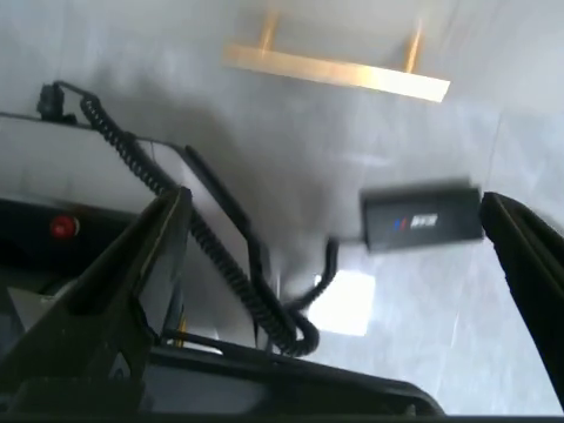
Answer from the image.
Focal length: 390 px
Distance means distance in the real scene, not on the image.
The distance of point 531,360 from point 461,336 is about six inches.
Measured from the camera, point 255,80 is twenty-eight inches away.
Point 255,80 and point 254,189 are eight inches apart.
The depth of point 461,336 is thirty-one inches.
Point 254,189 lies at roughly thirty inches from the camera.
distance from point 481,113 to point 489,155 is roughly three inches
